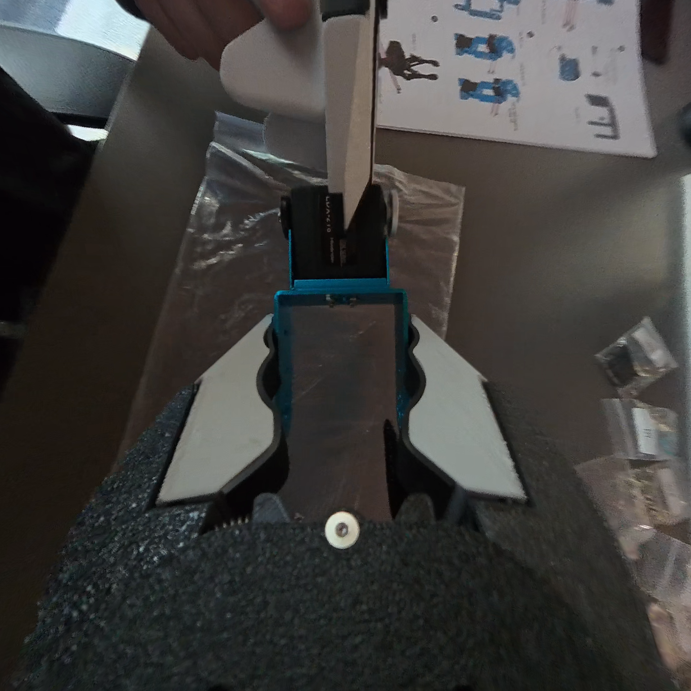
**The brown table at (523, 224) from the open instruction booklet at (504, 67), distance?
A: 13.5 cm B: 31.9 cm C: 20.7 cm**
A

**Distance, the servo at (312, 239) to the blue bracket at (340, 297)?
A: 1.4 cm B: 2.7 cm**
B

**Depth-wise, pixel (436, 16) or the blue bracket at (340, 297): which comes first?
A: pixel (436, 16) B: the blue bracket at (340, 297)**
B

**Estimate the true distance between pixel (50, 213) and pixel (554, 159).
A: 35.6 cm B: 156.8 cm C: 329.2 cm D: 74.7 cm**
A

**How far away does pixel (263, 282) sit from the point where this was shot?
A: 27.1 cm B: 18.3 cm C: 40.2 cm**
B

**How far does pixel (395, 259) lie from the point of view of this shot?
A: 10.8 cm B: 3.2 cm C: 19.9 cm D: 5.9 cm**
C

